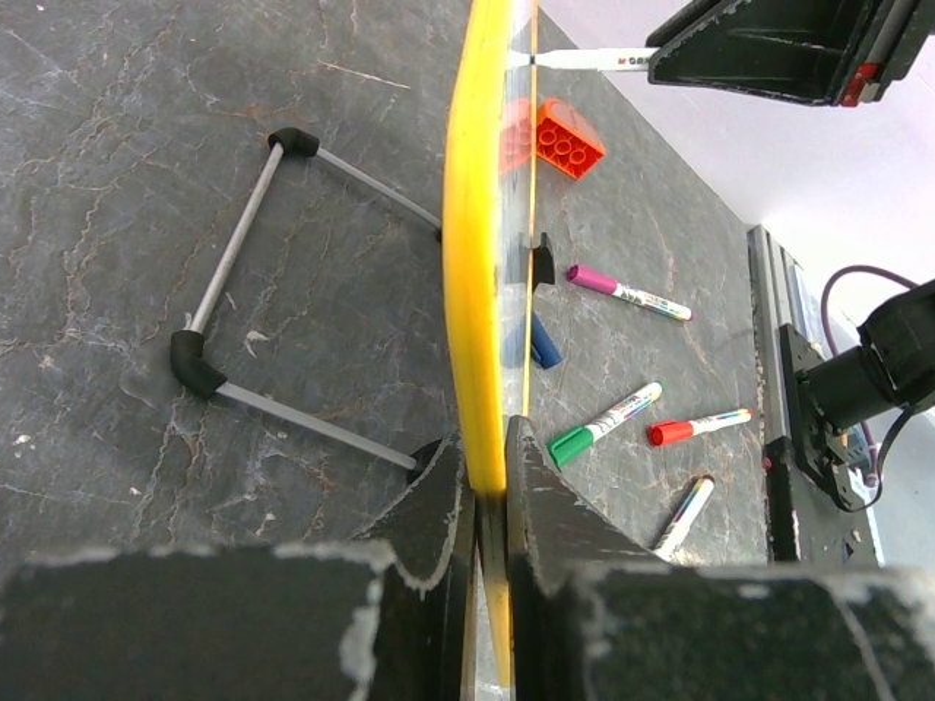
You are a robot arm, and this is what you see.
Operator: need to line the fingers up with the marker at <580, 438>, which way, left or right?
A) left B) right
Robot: B
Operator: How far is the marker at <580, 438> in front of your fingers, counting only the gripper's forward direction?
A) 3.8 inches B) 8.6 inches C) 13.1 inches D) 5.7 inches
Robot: A
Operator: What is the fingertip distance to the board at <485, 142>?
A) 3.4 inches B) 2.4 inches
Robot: A
